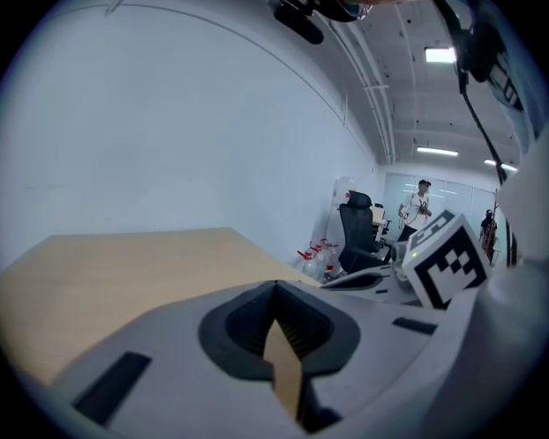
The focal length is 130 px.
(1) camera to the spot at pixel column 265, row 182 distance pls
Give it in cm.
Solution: 87.1
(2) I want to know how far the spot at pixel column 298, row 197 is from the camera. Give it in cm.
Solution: 114.5
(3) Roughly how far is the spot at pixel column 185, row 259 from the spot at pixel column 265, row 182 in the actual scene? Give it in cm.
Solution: 65.7
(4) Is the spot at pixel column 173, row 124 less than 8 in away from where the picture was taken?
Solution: no
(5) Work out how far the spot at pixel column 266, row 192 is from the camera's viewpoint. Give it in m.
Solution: 0.889
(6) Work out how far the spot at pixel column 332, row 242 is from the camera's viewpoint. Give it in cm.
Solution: 152.6
